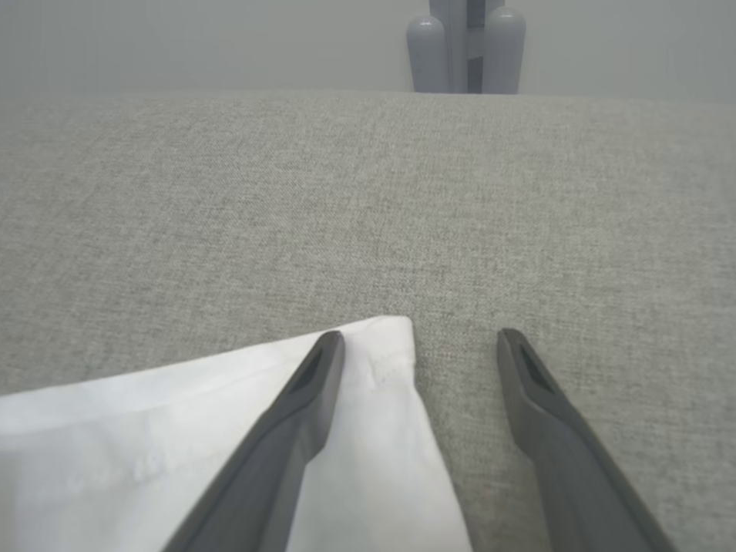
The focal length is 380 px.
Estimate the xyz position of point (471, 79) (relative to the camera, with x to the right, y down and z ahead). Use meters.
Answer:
(0.113, -0.215, 0.401)

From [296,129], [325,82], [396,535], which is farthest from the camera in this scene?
[325,82]

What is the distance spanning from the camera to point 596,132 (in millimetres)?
142

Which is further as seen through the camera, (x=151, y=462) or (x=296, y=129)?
(x=296, y=129)

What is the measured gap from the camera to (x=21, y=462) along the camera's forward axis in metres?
0.108

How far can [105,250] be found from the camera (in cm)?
14.7

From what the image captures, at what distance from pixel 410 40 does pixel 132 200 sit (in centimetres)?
32.9

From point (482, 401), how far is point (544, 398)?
2.4 cm

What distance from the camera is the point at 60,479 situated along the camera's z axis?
0.104 meters

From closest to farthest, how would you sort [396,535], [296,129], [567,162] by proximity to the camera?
1. [396,535]
2. [567,162]
3. [296,129]

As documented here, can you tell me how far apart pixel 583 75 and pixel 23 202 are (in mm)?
460

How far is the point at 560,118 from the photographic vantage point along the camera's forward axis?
0.150m

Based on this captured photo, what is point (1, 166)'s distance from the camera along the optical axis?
0.193 metres

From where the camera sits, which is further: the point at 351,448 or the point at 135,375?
the point at 135,375

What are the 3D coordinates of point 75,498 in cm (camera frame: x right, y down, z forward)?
(-7.4, 5.6, 10.2)

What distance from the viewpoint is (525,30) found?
35.3 centimetres

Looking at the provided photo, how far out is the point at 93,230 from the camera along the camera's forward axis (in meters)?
0.154

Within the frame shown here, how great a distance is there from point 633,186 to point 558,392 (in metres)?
0.093

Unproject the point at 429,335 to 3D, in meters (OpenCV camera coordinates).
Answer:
(0.018, 0.017, 0.108)

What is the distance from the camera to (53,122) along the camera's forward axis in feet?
0.681

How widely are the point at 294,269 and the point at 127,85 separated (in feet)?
1.739

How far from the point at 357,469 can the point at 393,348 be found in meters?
0.031

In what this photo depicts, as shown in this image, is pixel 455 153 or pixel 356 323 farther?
pixel 455 153
